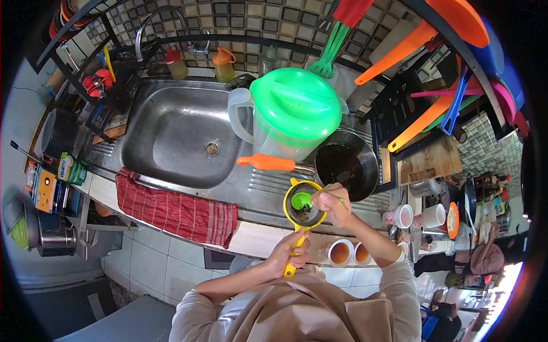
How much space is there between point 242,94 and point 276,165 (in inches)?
5.59

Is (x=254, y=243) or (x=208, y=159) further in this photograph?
(x=208, y=159)

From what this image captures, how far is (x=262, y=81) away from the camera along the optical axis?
265 mm

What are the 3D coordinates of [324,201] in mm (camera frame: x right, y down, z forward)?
(84, 37, 246)

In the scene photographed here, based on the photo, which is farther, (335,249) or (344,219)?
(335,249)

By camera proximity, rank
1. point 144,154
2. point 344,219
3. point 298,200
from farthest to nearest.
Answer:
1. point 144,154
2. point 298,200
3. point 344,219

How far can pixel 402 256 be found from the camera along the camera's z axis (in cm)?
27.5

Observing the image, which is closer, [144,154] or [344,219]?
[344,219]

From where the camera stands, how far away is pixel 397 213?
40.4cm

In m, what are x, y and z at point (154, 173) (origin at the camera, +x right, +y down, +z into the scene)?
(-0.422, -0.010, 0.558)

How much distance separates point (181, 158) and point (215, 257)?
3.016ft

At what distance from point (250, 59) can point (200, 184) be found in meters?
0.477

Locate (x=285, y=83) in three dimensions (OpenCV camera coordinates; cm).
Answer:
(3.1, -15.4, 26.1)

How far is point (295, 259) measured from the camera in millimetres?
317

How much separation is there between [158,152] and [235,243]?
1.547ft

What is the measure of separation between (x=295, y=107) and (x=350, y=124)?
0.400m

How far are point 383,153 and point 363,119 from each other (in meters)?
0.207

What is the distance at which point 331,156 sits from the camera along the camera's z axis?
0.644 metres

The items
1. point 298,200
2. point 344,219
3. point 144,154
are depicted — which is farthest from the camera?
point 144,154

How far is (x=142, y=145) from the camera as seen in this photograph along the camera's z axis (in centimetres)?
57.1

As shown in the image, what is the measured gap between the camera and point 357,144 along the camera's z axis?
0.468 meters

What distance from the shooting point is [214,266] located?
115.0cm

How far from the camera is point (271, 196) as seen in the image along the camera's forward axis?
48.3cm
